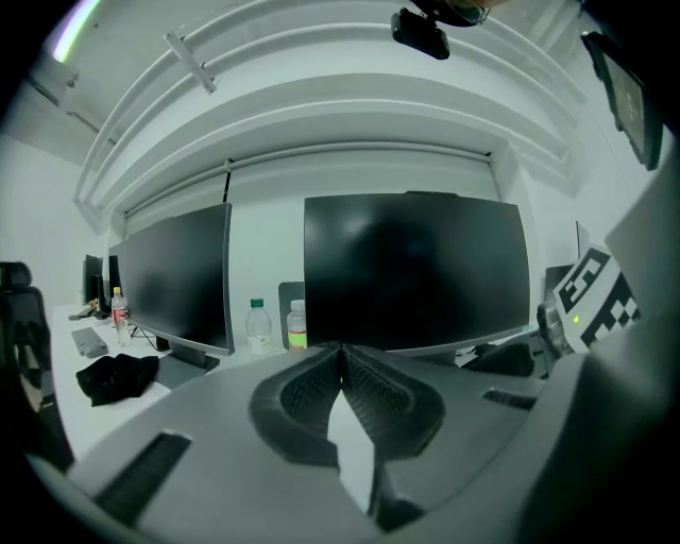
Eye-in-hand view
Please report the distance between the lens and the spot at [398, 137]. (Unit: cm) about 72.1 centimetres
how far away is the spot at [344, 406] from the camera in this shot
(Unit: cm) about 27.0 centimetres
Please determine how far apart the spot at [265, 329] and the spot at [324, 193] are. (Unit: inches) about 27.5 inches
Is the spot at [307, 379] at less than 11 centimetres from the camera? yes
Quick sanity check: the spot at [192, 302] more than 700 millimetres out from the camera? no
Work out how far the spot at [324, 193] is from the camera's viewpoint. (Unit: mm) about 783 millimetres
